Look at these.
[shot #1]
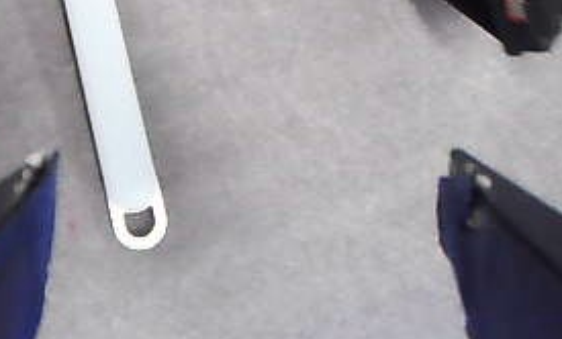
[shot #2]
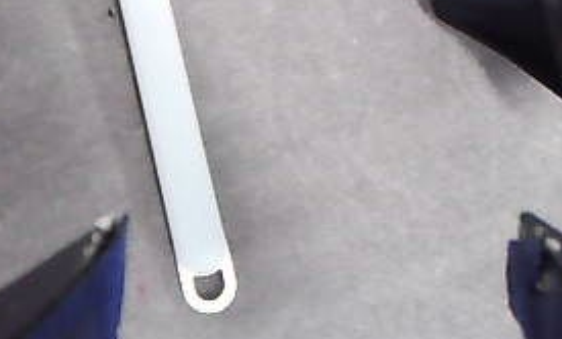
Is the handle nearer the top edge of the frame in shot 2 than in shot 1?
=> no
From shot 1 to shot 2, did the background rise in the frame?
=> no
